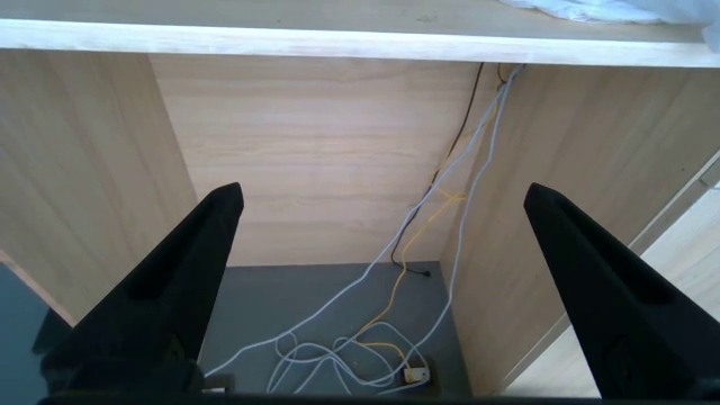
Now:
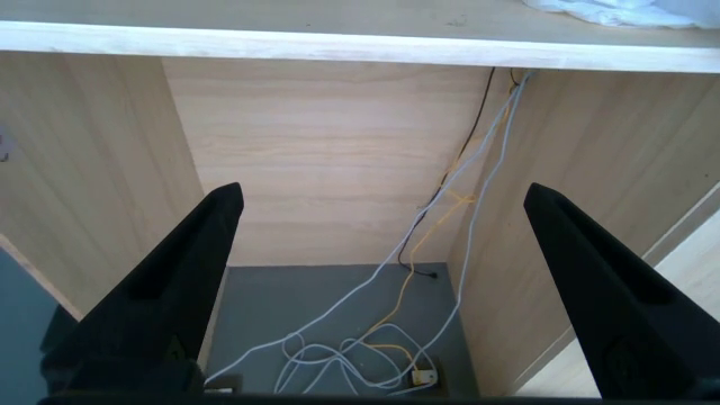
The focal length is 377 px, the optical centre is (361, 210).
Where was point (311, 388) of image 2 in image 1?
[303, 387]
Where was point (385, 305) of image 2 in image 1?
[378, 303]
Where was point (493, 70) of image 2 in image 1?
[478, 67]
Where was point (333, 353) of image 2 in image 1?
[326, 352]
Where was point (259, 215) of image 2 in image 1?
[250, 215]
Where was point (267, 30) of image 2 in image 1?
[237, 27]
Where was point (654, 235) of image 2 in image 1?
[635, 230]
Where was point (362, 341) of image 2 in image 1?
[355, 339]
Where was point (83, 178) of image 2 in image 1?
[69, 177]
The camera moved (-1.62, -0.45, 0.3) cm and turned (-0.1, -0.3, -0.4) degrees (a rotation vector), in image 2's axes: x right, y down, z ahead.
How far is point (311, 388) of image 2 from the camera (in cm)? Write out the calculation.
Same point in image 1: (303, 387)
Lens distortion: small
With the camera's turn undone = (303, 387) rotated by (0.1, 0.3, 0.4) degrees = (304, 386)
Disparity in x = 304 - 311 = -7 px, too small to triangulate
Estimated depth ≈ 92.9 cm
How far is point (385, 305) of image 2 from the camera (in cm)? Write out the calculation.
Same point in image 1: (378, 303)
Lens distortion: small
With the camera's turn undone = (378, 303) rotated by (0.1, 0.3, 0.4) degrees = (379, 302)
Disparity in x = 379 - 385 = -6 px, too small to triangulate
Estimated depth ≈ 105.3 cm
